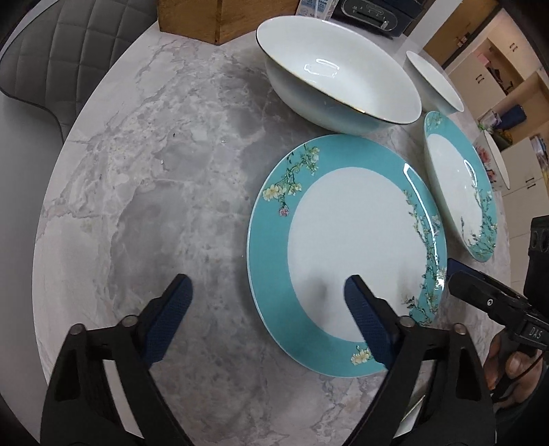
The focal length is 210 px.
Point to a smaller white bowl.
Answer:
(434, 84)

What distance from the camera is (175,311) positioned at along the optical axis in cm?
9.0

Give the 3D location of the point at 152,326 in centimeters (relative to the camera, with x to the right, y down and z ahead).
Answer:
(-4.7, 4.3, 6.9)

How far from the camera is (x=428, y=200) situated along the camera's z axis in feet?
0.541

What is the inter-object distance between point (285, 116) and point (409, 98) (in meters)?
0.124

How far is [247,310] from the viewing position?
0.416 feet

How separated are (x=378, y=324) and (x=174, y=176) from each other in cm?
15.0

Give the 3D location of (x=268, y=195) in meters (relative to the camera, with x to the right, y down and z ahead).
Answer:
(0.000, -0.016, 0.132)

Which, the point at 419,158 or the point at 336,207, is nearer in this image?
the point at 336,207

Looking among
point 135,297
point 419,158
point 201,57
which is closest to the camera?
point 135,297

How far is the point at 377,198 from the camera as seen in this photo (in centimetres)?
16.6

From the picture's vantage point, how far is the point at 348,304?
4.23 inches

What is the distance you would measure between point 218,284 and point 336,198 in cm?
10.5

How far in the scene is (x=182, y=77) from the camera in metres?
0.164

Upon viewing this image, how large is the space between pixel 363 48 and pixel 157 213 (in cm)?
26.0

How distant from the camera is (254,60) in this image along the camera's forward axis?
0.186 m

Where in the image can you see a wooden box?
(223, 20)

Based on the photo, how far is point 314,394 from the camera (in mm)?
117

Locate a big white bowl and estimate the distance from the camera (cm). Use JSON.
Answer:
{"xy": [339, 75], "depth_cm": 19.5}

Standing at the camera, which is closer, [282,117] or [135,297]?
[135,297]
